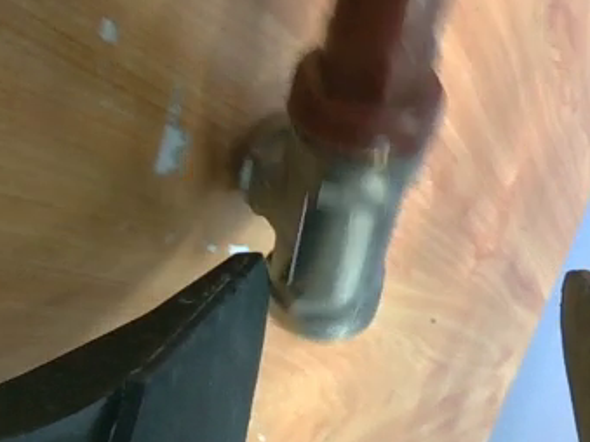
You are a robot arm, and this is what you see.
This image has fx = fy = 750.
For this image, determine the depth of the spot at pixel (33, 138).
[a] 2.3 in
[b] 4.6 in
[b]
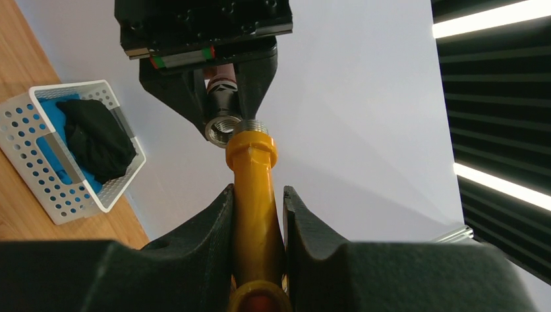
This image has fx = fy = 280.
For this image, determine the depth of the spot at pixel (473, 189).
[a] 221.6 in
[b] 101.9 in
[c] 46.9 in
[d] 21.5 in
[b]
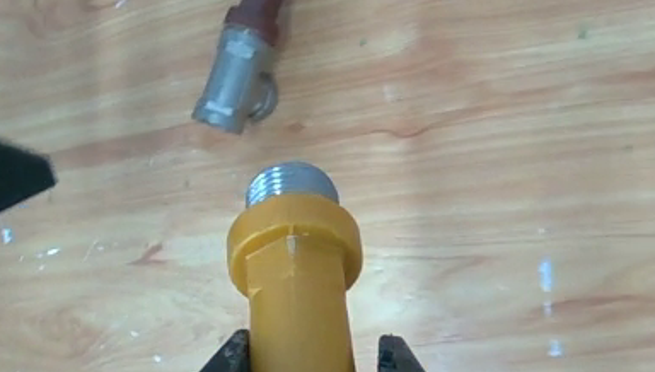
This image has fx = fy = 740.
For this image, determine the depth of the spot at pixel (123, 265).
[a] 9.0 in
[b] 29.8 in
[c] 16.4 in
[c]
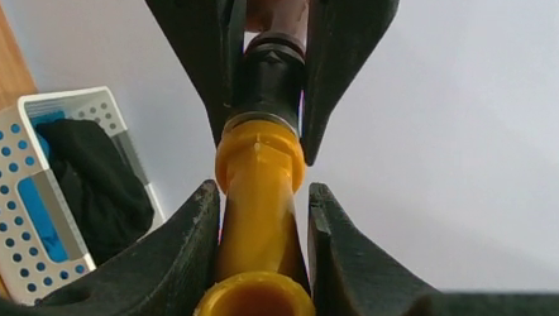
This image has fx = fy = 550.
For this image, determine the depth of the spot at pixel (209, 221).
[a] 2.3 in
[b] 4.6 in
[b]
